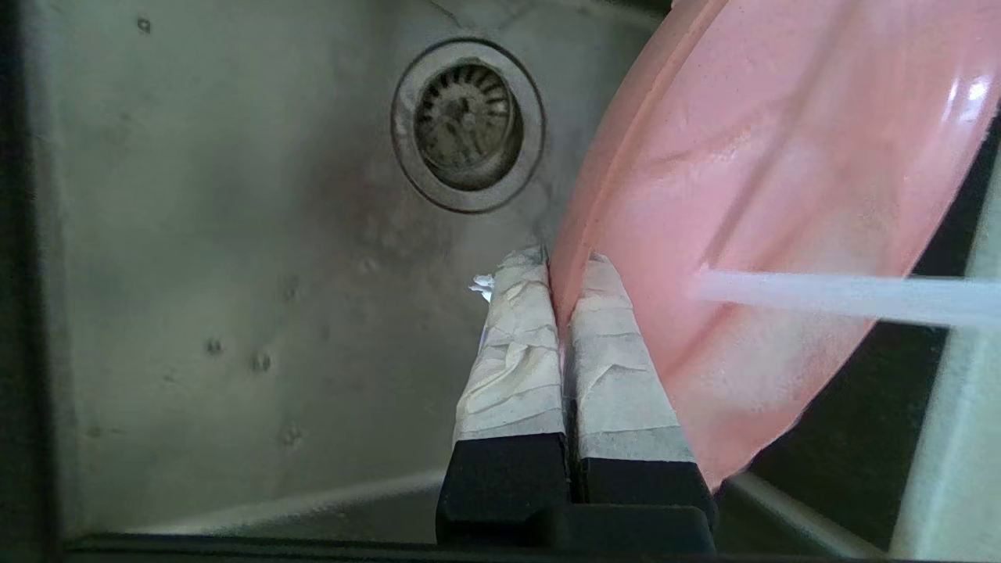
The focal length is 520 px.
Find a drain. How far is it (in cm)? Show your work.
Location: (467, 108)
Endpoints: (468, 41), (468, 212)
Span in the image = 212 - 41 = 171 px
Real span ≈ 10.7 cm
Depth = focal length · real span / span in the image = 520 · 10.7 / 171 = 32.5 cm
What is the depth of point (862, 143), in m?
0.18
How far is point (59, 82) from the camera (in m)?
0.22
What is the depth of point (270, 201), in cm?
27.9
